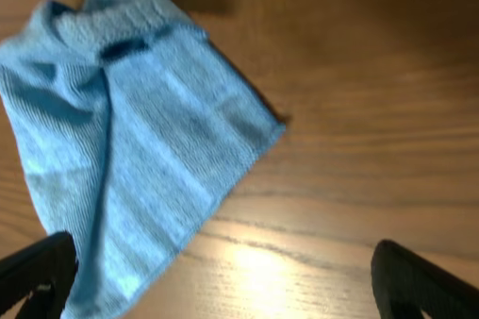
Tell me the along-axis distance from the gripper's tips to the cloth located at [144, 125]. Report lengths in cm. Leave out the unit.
13.9
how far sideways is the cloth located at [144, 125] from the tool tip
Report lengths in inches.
left 2.3
